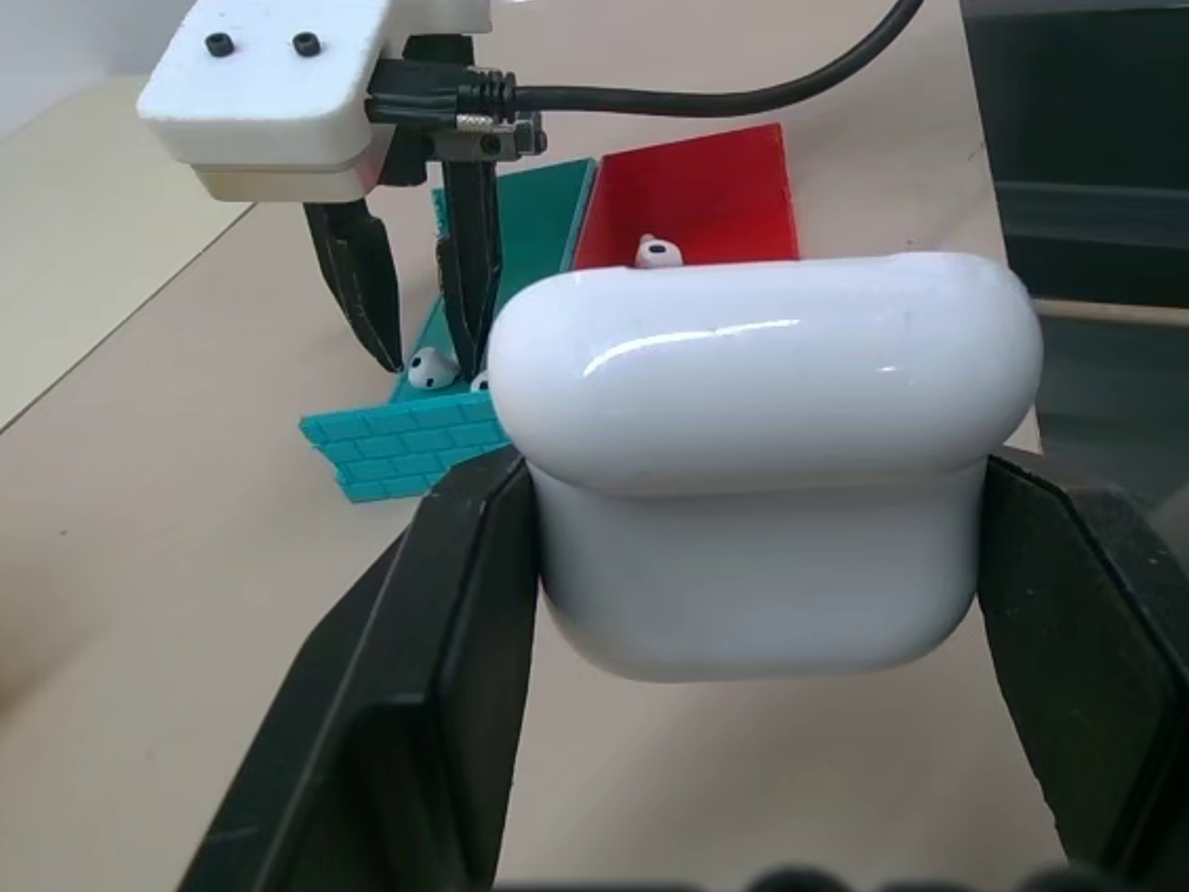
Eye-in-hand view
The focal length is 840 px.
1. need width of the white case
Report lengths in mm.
Roughly 44 mm.
